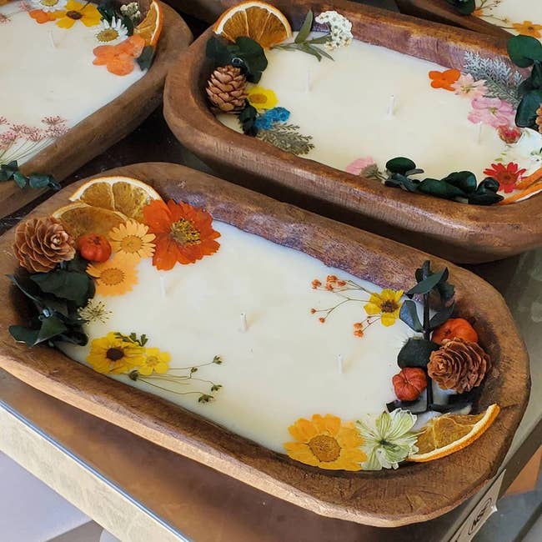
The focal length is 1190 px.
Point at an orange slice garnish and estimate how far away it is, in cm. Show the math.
Location: (451, 434)
Endpoints: (407, 458), (499, 409)
Apparent span = √((499 − 407)² + (458 − 409)²) = 104 px
True span ≈ 5.2 cm
Distance from the camera = focal length × true span ÷ apparent span = 1190 × 5.2 ÷ 104 = 59.5 cm
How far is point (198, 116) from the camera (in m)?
0.745
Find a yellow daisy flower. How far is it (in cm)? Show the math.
Location: (326, 444)
Endpoints: (290, 434), (366, 456)
Apparent span = √((366 − 290)² + (456 − 434)²) = 79 px
True span ≈ 4.1 cm
Distance from the camera = focal length × true span ÷ apparent span = 1190 × 4.1 ÷ 79 = 61.8 cm
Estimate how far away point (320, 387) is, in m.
0.641
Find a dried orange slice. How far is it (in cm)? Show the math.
Location: (117, 195)
Endpoints: (75, 191), (161, 198)
Apparent span = √((161 − 75)² + (198 − 191)²) = 86 px
True span ≈ 5.2 cm
Distance from the camera = focal length × true span ÷ apparent span = 1190 × 5.2 ÷ 86 = 72.0 cm
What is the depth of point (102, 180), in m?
0.717
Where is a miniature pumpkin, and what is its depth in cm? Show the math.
Location: (454, 331)
Endpoints: (433, 333), (474, 330)
Apparent span = √((474 − 433)² + (333 − 330)²) = 41 px
True span ≈ 2.3 cm
Distance from the camera = focal length × true span ÷ apparent span = 1190 × 2.3 ÷ 41 = 66.8 cm
